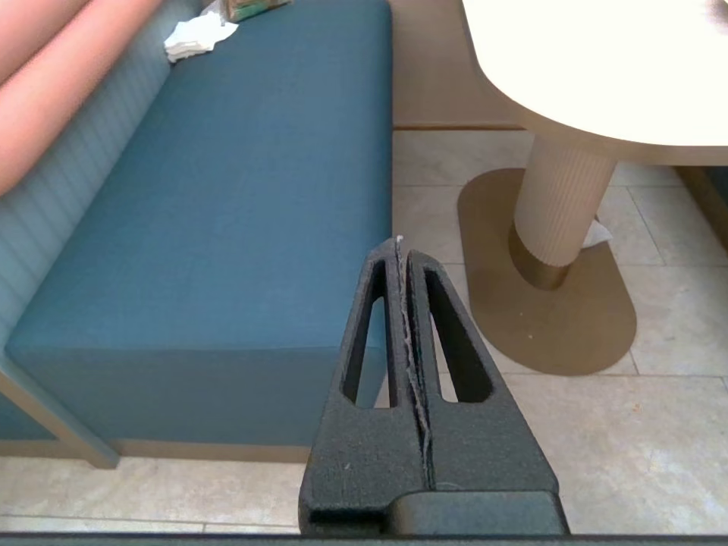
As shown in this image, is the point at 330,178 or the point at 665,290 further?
the point at 665,290

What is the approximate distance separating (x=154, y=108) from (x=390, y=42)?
0.580 meters

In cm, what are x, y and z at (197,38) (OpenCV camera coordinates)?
(-39.6, -55.5, 117.0)

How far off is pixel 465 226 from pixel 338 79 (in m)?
0.578

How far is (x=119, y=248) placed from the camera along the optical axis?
714 mm

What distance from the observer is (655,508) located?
909 millimetres

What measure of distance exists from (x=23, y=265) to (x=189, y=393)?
27.8 cm

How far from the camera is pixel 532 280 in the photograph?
49.74 inches

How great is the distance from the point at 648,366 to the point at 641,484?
0.925ft

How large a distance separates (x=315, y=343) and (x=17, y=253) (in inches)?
16.25

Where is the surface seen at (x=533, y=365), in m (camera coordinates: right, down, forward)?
(0.371, 0.205, 1.112)

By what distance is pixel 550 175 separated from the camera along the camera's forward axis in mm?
1071

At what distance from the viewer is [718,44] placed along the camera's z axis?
51.4cm

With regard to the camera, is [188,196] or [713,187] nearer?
[188,196]

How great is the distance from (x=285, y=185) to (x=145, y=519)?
0.661 meters

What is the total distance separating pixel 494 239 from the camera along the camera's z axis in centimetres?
138.0

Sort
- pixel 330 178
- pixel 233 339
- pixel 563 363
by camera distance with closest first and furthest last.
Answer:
1. pixel 233 339
2. pixel 330 178
3. pixel 563 363

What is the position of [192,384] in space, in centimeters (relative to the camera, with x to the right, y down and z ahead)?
(-23.3, 15.1, 66.6)

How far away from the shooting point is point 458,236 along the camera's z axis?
1395 mm

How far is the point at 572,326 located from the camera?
1184 millimetres

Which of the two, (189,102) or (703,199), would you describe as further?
(703,199)

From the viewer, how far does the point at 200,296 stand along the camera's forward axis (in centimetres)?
64.6

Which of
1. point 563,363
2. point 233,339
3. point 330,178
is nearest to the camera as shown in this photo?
point 233,339
